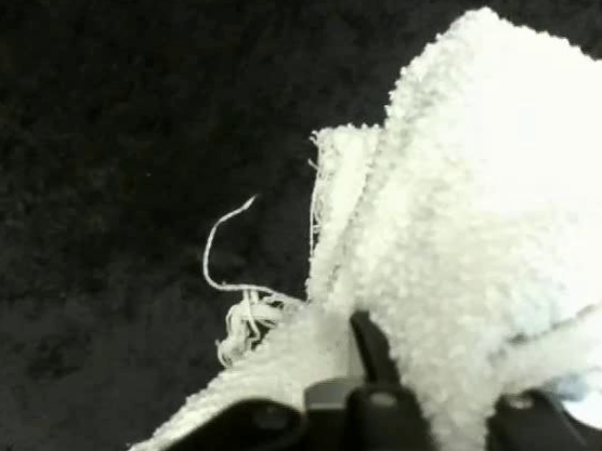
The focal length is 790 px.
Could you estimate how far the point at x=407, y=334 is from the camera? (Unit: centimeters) Approximately 14.8 centimeters
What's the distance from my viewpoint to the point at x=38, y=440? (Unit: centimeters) Approximately 27.8 centimeters
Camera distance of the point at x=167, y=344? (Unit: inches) Approximately 11.1 inches
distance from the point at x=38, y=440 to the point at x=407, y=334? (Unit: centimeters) Approximately 18.2 centimeters
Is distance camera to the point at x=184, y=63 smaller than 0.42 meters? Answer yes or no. Yes
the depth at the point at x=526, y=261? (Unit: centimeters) Approximately 14.2 centimeters
